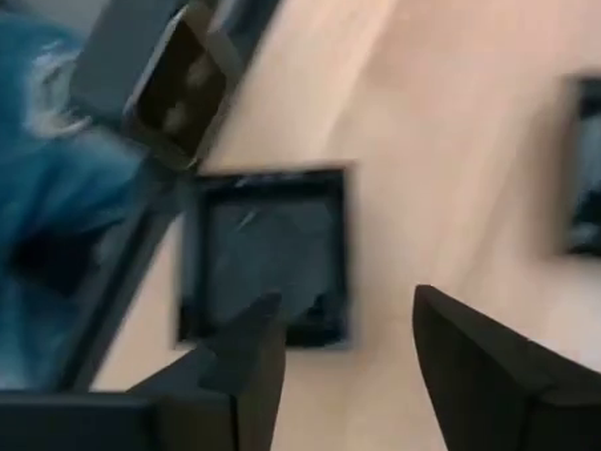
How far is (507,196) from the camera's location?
14.6 centimetres

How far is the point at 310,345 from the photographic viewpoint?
0.141 meters

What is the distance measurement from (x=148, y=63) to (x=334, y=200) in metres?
0.072

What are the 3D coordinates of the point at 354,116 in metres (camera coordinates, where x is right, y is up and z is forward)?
(0.020, 0.041, 0.160)

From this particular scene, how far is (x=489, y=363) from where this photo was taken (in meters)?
0.067

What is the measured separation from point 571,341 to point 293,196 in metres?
0.103

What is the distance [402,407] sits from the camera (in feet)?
0.458

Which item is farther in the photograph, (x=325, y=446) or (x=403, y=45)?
(x=403, y=45)

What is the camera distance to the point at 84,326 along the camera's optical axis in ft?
0.535

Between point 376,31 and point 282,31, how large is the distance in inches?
1.47

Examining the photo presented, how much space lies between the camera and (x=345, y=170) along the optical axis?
5.92 inches

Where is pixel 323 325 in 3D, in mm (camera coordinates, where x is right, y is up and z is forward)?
(8, -33, 142)

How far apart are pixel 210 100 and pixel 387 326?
0.101 metres

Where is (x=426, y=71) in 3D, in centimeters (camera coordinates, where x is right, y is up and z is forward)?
(4.7, 5.8, 15.9)

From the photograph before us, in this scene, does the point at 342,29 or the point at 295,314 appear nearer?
the point at 295,314

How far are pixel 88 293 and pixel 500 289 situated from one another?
0.151 m

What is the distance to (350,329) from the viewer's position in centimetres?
14.3

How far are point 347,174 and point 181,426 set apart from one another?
0.118 meters

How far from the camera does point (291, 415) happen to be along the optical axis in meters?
0.145

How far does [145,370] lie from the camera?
0.156 metres
